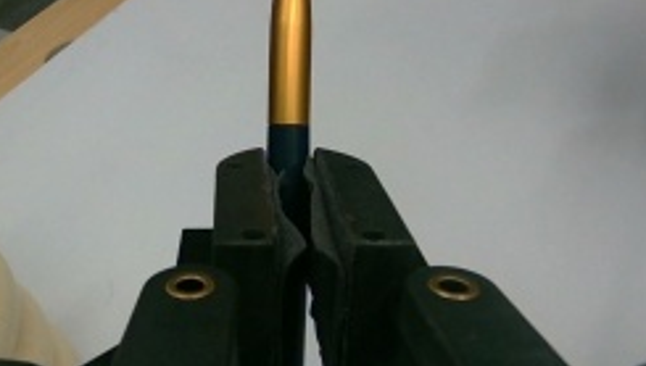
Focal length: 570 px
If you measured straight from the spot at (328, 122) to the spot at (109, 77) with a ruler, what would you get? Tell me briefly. Somewhere around 17.4 cm.
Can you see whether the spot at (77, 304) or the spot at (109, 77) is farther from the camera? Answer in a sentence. It would be the spot at (109, 77).
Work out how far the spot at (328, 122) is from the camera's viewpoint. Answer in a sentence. The spot at (328, 122) sits about 37.3 cm away.
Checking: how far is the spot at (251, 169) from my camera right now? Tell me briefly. Depth: 10.4 cm.
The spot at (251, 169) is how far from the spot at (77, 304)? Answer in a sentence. My estimate is 22.1 cm.
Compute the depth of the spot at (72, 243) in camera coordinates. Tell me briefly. Roughly 30.9 cm from the viewpoint.
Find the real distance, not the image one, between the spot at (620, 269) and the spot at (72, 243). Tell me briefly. ~28.4 cm
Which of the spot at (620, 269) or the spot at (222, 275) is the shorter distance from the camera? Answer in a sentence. That would be the spot at (222, 275).
